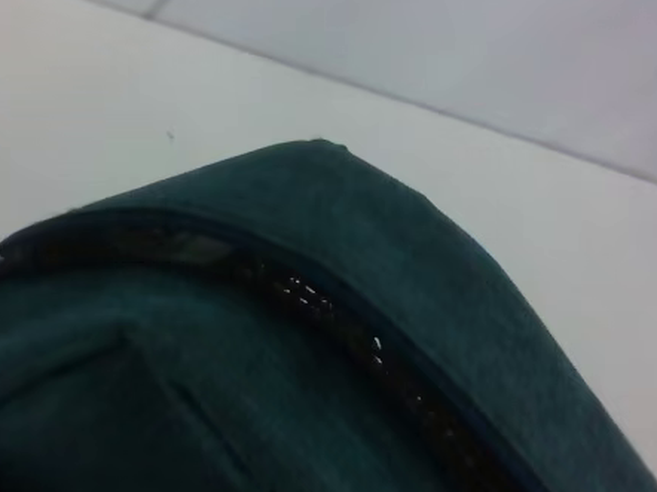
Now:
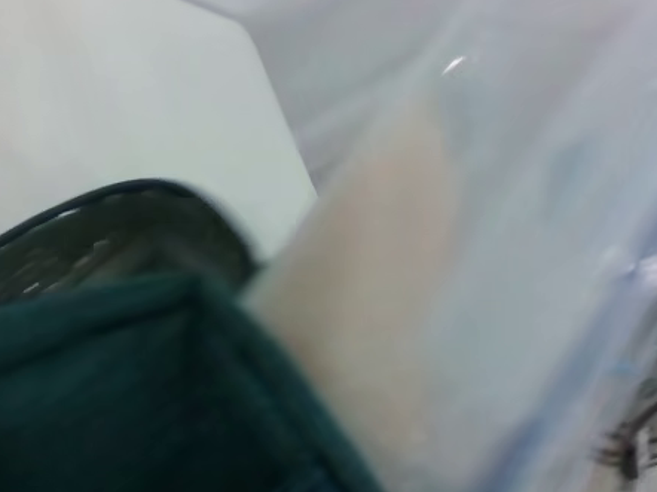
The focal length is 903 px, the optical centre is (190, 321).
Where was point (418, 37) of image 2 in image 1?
out of view
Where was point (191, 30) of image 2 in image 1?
[614, 193]
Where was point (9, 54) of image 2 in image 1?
[460, 221]
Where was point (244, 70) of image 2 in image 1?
out of view
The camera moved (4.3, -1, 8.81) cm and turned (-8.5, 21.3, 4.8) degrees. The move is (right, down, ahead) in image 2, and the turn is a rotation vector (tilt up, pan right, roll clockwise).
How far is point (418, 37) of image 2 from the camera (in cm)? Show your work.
In image 1: out of view, so can't triangulate
Depth ~ 101.3 cm
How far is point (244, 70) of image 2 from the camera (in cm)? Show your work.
In image 1: out of view, so can't triangulate
Depth ~ 82.8 cm
